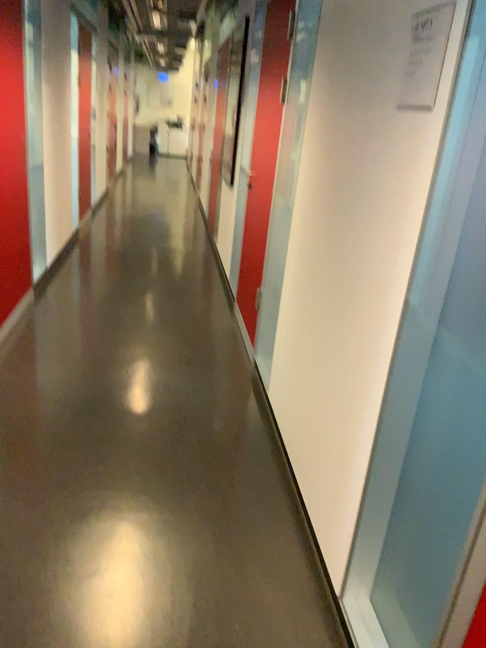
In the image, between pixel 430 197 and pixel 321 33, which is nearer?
pixel 430 197

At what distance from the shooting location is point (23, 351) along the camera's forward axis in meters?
3.14

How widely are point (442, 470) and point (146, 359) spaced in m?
2.22

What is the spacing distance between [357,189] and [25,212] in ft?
8.21

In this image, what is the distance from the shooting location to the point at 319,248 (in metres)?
2.03

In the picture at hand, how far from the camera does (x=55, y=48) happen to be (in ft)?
13.8

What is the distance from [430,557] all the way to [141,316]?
2.90 metres

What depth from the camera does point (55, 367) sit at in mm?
3020

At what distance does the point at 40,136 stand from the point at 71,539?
2976 mm

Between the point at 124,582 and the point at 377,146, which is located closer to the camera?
the point at 377,146

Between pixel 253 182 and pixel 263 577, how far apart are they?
2.50m

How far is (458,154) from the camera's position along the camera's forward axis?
3.84 ft

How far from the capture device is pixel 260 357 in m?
2.96

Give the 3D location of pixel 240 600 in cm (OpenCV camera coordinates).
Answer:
(-1, 90, 171)

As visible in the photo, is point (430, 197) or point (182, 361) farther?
point (182, 361)

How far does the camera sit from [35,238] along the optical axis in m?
3.82

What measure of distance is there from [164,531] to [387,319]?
1.16m

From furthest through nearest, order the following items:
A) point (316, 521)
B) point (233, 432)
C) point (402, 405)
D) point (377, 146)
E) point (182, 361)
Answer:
point (182, 361)
point (233, 432)
point (316, 521)
point (377, 146)
point (402, 405)

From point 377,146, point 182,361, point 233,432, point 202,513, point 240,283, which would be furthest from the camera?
point 240,283

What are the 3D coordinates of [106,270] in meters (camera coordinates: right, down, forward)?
(-1.21, -0.41, 4.80)

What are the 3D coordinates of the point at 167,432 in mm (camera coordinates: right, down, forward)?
(-355, 548, 2547)

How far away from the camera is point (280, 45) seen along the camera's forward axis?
2893mm

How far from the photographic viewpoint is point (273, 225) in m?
2.95
